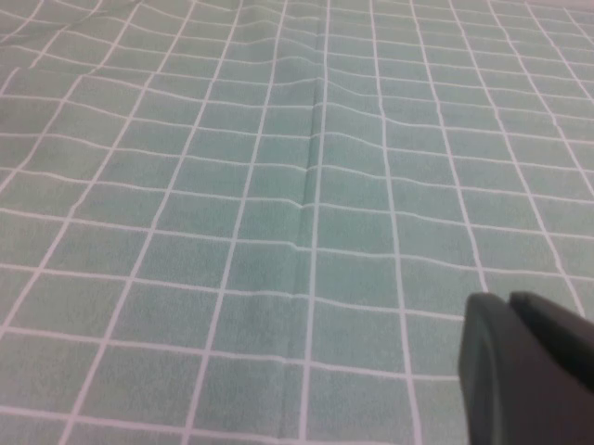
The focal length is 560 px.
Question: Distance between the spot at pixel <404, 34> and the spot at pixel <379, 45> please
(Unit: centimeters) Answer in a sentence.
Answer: The distance is about 4 cm.

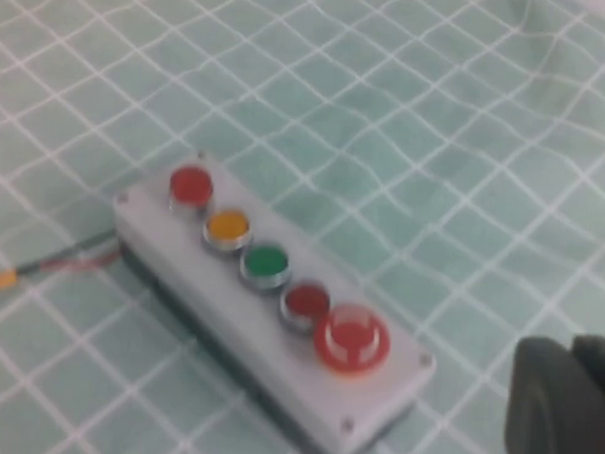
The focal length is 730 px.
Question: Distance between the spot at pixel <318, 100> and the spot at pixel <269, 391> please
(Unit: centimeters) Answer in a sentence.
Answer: The distance is about 28 cm.

